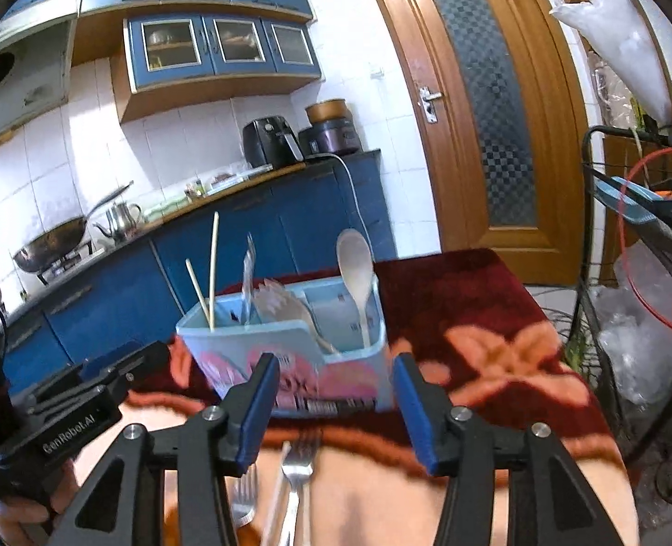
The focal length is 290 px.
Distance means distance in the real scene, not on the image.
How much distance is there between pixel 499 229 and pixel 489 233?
55mm

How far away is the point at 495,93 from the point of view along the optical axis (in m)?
0.934

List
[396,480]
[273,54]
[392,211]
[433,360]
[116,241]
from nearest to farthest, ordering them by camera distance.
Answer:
[396,480], [433,360], [116,241], [273,54], [392,211]

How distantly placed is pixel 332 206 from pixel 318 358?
1095mm

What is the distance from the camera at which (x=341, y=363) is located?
0.210 metres

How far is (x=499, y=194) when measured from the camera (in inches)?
45.50

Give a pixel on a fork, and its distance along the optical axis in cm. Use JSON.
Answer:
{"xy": [297, 466], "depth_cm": 17.8}

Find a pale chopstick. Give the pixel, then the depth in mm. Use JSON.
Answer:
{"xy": [274, 498], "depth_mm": 159}

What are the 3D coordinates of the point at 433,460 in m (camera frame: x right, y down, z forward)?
(0.027, 0.050, 0.061)

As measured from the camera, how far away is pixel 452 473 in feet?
0.195

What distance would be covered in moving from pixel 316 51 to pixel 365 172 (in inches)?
34.07

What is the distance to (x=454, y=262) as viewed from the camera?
0.444 metres

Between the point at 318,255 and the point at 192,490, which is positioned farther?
the point at 318,255

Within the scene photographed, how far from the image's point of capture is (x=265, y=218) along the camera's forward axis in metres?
0.974

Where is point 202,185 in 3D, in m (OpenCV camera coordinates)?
(-0.649, -0.433, 1.235)

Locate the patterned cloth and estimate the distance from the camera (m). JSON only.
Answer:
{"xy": [496, 336], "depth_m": 0.262}

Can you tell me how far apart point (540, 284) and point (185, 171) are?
6.126ft

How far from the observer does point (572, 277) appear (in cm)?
106.8

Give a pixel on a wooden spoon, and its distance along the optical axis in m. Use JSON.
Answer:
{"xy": [357, 281], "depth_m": 0.230}

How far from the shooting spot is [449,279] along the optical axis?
400 mm

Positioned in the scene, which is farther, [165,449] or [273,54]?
[273,54]
